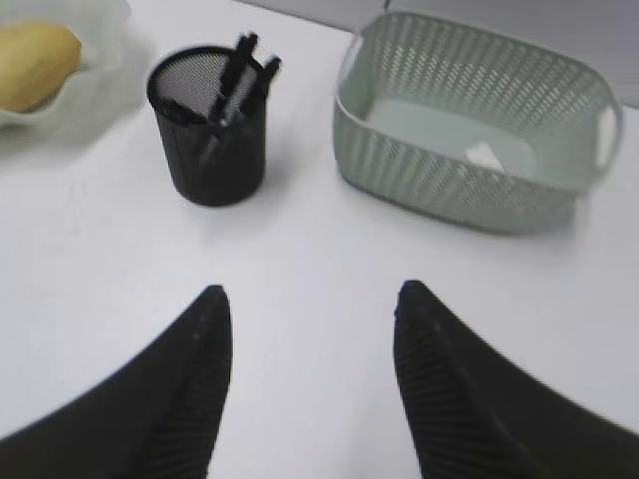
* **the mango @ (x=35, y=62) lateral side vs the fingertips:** Left
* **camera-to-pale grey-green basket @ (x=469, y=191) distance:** 34.1cm
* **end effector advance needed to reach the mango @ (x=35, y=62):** 30.9cm
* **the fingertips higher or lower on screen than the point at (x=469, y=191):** Lower
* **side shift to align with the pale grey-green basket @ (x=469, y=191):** Right by 11.0cm
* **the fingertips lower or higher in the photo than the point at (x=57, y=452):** Higher
